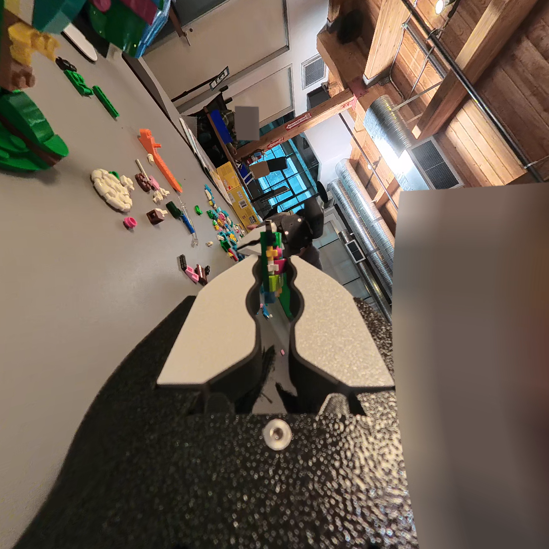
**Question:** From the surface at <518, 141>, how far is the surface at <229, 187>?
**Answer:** 3.3 m.

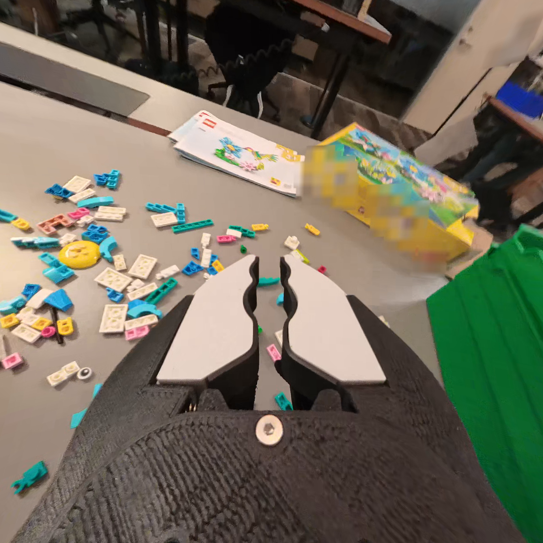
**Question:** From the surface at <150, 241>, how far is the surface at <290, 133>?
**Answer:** 0.4 m.

